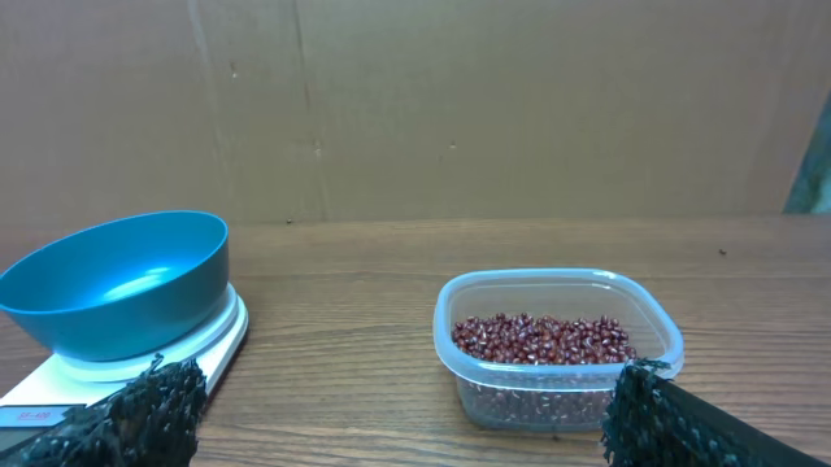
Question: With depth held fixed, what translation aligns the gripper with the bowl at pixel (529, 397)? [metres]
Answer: 0.072 meters right and 0.132 meters down

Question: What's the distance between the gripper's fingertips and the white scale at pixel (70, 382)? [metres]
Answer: 0.367 meters

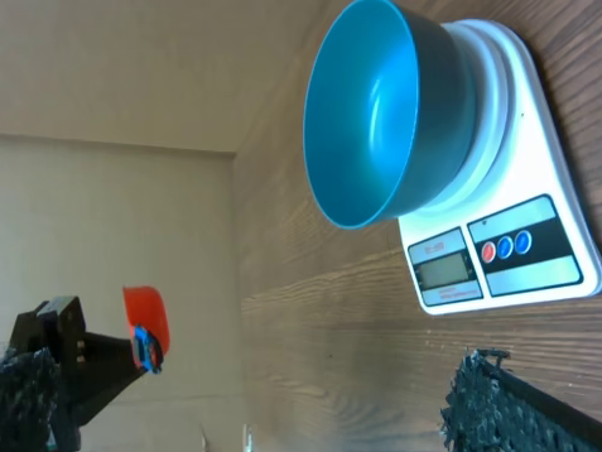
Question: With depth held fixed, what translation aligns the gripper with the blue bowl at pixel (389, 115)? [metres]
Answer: 0.116 meters right and 0.008 meters up

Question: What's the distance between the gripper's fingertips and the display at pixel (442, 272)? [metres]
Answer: 0.285 meters

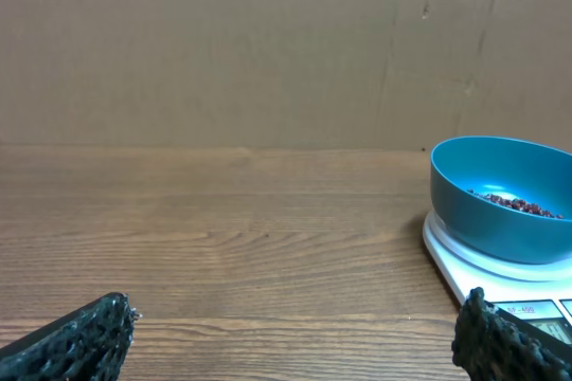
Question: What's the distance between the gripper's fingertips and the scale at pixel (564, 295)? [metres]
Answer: 0.315 meters

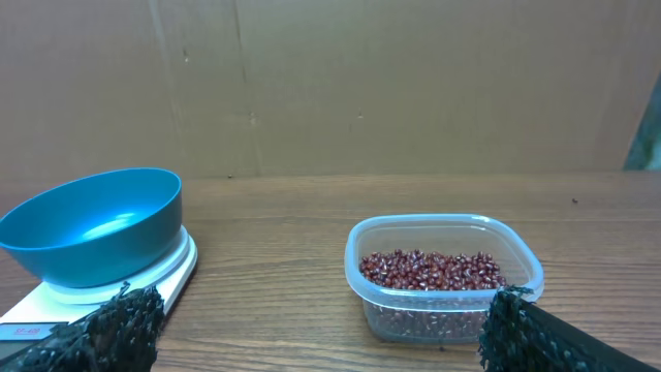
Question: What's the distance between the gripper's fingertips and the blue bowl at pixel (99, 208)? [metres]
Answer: 0.431 meters

